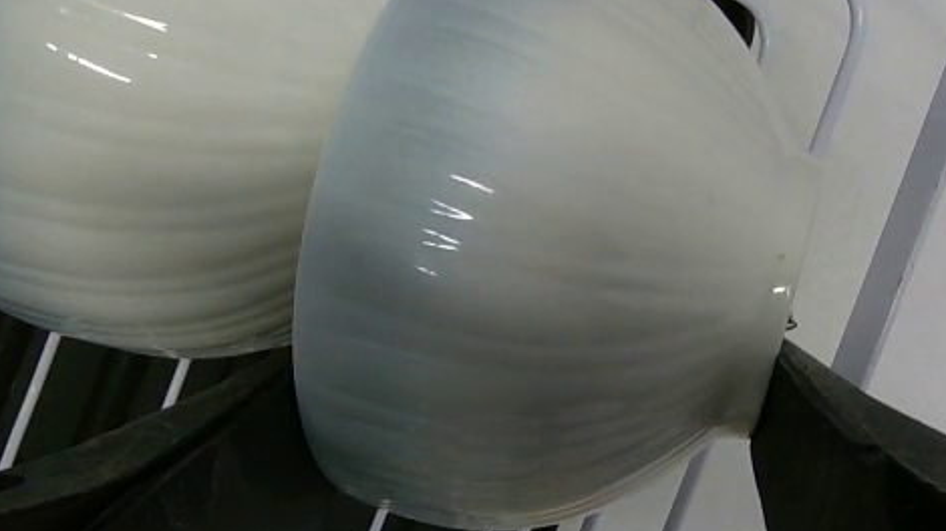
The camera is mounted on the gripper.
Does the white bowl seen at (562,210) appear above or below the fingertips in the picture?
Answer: above
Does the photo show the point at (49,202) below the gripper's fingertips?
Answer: no
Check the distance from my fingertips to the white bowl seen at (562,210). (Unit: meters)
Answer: 0.052 meters
